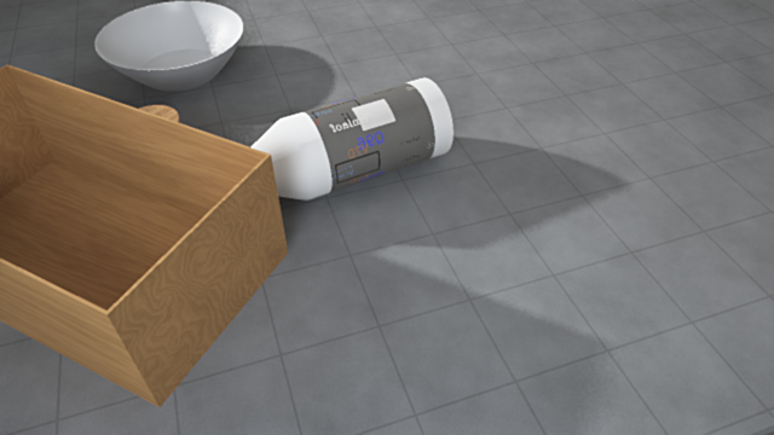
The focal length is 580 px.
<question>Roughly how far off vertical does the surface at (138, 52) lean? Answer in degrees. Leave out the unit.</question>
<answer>42</answer>
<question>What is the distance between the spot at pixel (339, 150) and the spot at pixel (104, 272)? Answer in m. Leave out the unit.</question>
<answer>0.17</answer>
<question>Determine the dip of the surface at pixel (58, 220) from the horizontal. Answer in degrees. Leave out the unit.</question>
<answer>0</answer>
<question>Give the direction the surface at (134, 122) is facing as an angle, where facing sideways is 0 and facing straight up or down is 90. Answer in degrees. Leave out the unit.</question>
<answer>0</answer>
